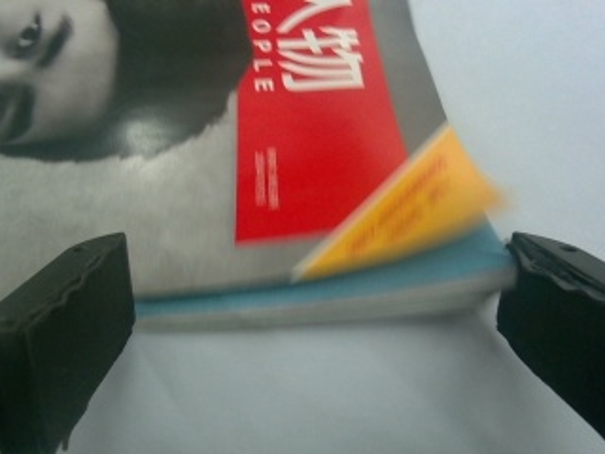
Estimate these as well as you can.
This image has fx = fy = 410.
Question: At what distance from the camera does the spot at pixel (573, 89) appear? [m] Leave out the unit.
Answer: 0.139

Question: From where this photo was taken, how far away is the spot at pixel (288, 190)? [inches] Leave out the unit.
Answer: 4.1

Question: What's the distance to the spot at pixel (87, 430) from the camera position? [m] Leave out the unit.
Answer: 0.093

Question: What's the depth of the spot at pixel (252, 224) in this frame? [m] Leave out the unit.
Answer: 0.101

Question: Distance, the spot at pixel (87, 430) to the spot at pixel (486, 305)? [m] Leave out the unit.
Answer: 0.098

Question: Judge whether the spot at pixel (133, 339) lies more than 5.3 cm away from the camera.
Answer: Yes

